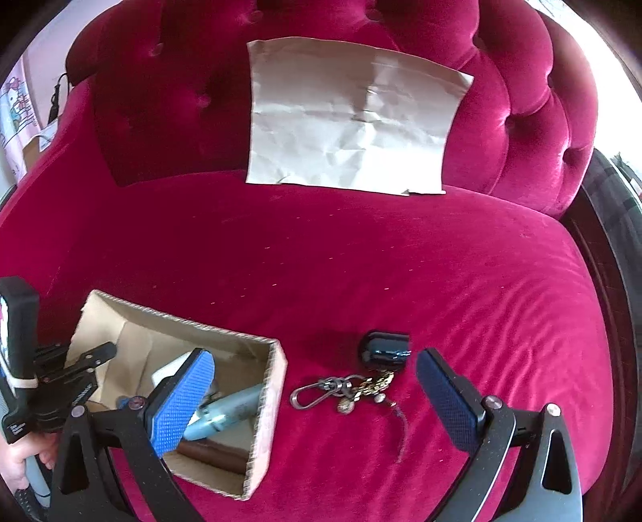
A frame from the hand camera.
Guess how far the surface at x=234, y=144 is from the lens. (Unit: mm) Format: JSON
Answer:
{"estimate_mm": 354}
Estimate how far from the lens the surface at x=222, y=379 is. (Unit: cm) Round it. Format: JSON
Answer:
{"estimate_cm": 20}
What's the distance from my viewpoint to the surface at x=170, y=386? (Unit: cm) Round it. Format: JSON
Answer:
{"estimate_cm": 7}
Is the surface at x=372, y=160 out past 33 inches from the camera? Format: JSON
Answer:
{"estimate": false}
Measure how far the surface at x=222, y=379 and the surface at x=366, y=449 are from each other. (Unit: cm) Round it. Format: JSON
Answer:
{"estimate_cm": 14}
